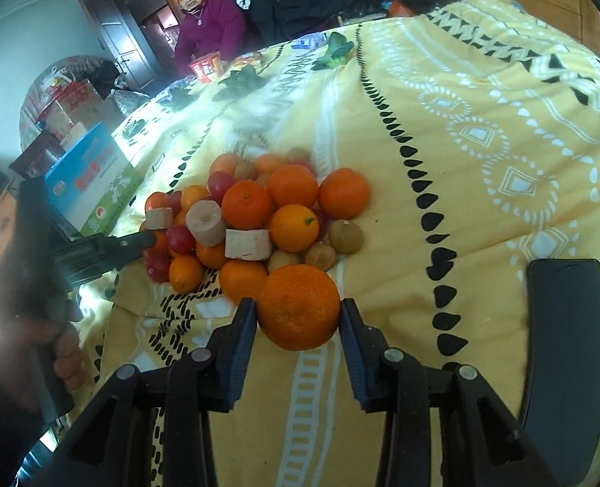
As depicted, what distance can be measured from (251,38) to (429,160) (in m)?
1.457

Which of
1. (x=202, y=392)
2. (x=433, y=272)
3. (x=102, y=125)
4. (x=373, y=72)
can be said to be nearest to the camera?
(x=202, y=392)

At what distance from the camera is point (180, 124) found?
1.692 feet

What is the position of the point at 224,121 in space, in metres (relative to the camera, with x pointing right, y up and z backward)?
(-0.137, 0.223, -0.413)

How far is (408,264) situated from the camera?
15.9 centimetres

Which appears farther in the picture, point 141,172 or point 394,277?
point 141,172

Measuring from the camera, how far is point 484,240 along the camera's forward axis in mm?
140

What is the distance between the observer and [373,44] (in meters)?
0.562

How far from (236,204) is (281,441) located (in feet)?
0.540

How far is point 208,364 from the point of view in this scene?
7.1 cm

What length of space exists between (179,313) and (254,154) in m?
0.206

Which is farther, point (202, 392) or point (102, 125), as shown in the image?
point (102, 125)

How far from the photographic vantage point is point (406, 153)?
0.222 meters

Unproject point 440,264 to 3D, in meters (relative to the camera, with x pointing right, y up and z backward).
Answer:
(0.091, -0.013, -0.147)

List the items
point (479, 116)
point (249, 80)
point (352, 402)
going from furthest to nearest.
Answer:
point (249, 80), point (479, 116), point (352, 402)

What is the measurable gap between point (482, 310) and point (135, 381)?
0.578 ft

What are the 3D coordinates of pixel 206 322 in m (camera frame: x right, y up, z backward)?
(-0.073, -0.061, -0.183)

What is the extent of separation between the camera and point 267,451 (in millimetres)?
112

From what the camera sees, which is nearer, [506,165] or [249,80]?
[506,165]

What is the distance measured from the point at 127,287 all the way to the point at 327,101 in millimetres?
383

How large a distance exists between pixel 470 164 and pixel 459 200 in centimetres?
5.3

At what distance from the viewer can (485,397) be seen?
0.051 m

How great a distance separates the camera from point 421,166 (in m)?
0.206
